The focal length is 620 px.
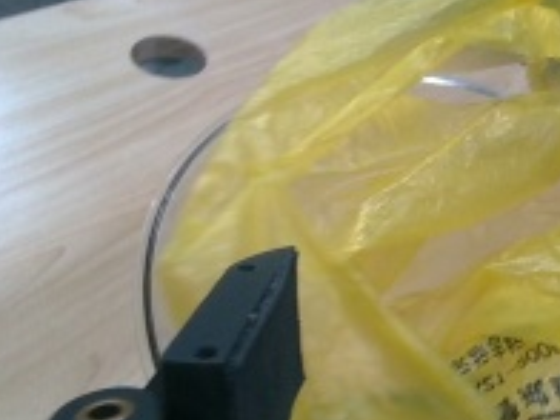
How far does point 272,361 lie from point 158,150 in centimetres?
32.2

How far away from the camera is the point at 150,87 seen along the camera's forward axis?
1.426 ft

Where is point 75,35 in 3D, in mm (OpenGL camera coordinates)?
(-133, 116, -462)

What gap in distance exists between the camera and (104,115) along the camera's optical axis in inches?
16.07

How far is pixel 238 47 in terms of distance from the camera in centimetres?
48.0

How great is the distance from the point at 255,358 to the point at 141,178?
30.8cm

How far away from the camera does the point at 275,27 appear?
506mm

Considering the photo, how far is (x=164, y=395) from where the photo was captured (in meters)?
0.073

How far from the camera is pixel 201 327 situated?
3.18 inches

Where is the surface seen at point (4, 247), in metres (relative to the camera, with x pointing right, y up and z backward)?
(-0.131, -0.019, -0.333)

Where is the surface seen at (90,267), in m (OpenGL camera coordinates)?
(-0.091, -0.029, -0.329)

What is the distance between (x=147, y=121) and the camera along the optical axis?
1.348 feet

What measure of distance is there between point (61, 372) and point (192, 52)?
25.7 cm

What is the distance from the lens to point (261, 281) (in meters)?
0.093

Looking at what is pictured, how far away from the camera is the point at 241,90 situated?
446mm
